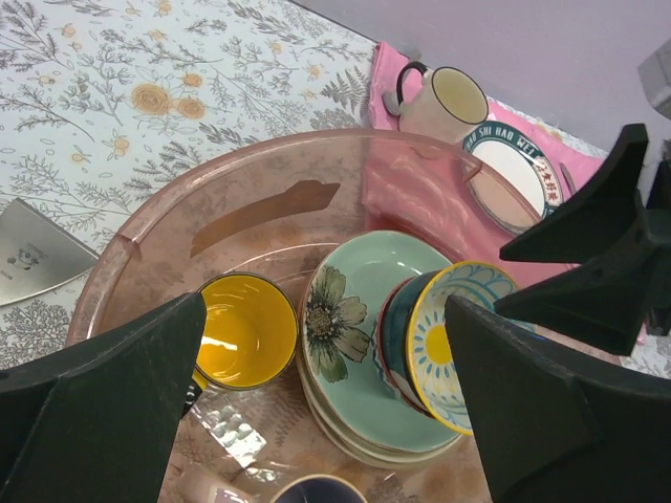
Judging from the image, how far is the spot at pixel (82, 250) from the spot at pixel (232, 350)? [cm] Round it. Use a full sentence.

The vector from the spot at pixel (82, 250) to the spot at pixel (232, 350) has a length of 16 cm.

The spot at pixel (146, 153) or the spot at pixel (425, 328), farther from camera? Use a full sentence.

Ranking the spot at pixel (146, 153) and the spot at pixel (425, 328) by depth, the farther comes out as the spot at pixel (146, 153).

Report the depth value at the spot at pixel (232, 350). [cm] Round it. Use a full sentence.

The depth of the spot at pixel (232, 350) is 37 cm.

